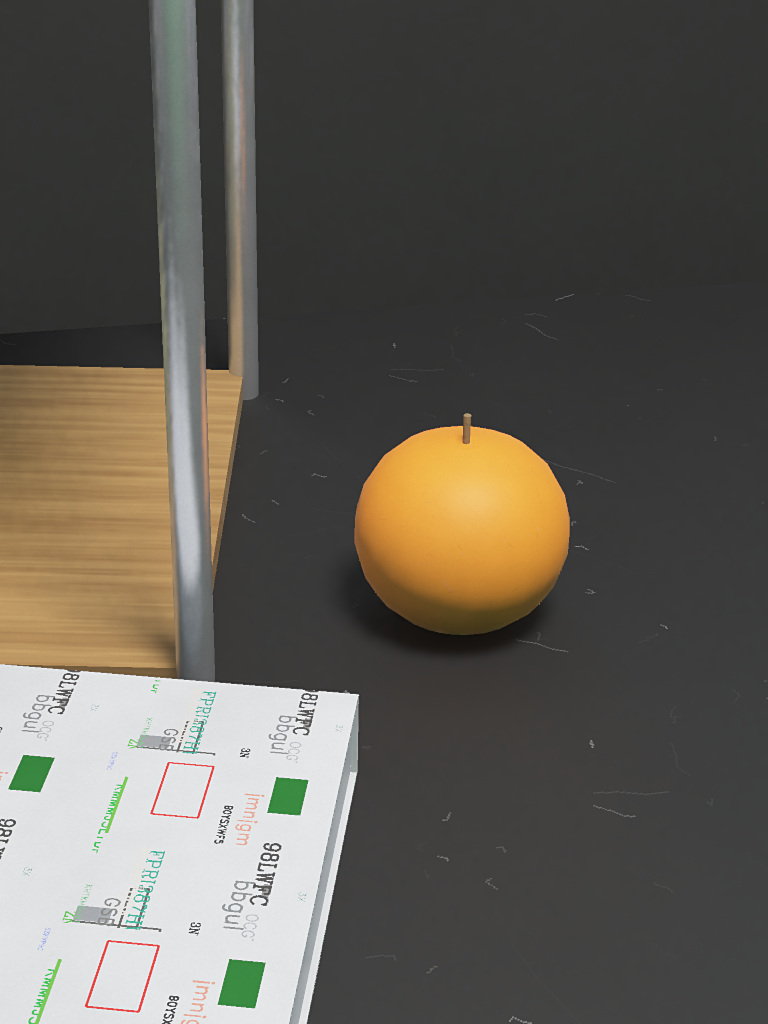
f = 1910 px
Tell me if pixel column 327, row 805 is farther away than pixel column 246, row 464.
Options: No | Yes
No
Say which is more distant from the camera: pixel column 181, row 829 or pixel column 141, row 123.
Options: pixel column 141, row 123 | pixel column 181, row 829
pixel column 141, row 123
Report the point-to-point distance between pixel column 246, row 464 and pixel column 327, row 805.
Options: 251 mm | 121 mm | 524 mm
251 mm
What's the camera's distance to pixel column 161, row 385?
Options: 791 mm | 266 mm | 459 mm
791 mm
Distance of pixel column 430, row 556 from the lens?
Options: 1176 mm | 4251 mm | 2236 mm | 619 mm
619 mm
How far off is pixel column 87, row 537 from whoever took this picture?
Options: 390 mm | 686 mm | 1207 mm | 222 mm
686 mm
